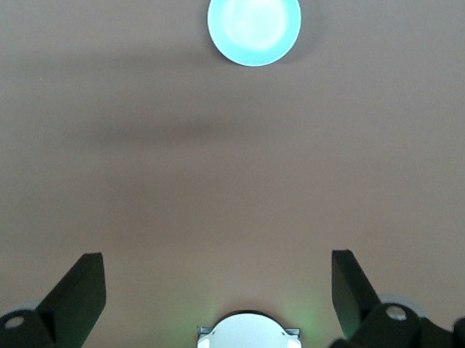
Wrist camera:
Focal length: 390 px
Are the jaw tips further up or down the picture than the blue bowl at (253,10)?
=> Down.
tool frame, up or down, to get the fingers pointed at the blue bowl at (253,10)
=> up
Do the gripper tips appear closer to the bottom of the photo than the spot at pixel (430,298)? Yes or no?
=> No.
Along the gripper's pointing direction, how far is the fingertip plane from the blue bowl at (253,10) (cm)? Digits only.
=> 37.7
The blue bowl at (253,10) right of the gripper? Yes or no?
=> Yes.
